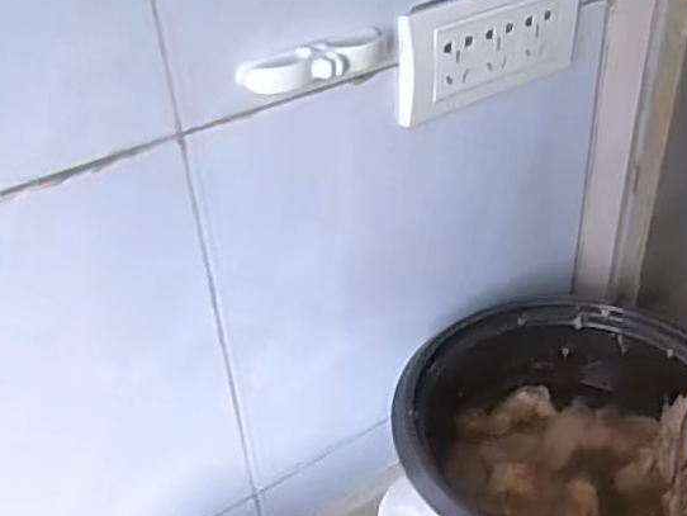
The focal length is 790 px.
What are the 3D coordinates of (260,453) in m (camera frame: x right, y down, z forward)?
(-0.062, 0.146, 0.588)

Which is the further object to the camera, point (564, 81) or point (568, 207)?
point (568, 207)

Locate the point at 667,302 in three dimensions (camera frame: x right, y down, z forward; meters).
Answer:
(0.311, 0.043, 0.755)

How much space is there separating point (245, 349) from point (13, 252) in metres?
0.174

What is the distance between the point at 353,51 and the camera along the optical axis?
443 millimetres

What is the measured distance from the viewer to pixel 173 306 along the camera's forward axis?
477 millimetres

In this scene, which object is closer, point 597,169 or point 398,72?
point 398,72

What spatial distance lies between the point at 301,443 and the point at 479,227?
8.56 inches

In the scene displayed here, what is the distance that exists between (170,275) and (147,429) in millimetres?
114

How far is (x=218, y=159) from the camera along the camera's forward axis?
1.480 feet

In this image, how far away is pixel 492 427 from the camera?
0.600m

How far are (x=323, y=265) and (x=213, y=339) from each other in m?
0.090

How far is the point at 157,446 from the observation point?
0.524 m

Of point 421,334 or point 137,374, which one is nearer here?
point 137,374

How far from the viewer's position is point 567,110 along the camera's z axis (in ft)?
1.982

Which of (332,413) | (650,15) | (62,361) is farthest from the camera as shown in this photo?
(332,413)

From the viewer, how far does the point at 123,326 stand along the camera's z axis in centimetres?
46.5

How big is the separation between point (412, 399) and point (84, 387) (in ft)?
0.695

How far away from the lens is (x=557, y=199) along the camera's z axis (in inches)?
25.58

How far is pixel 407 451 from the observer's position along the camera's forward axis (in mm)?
509

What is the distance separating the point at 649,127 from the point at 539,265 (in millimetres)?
145

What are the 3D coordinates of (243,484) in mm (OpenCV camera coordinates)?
(-74, 170, 587)

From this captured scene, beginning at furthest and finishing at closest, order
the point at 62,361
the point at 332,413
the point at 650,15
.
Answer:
the point at 332,413 → the point at 650,15 → the point at 62,361
